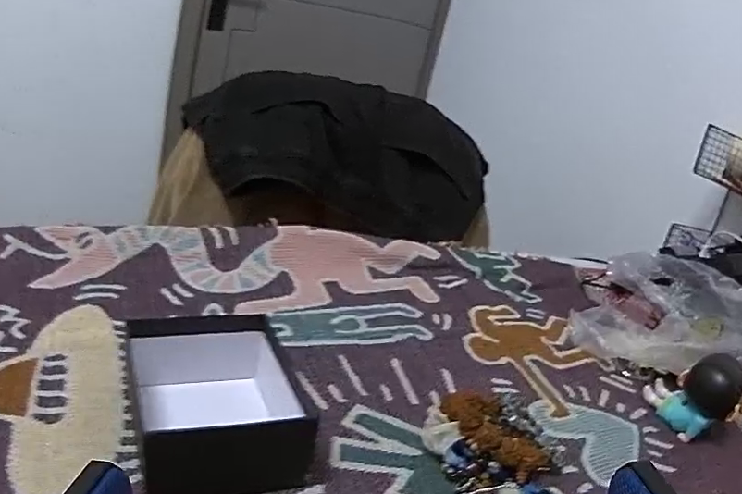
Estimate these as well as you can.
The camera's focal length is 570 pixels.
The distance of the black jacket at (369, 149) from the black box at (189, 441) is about 65.1 centimeters.
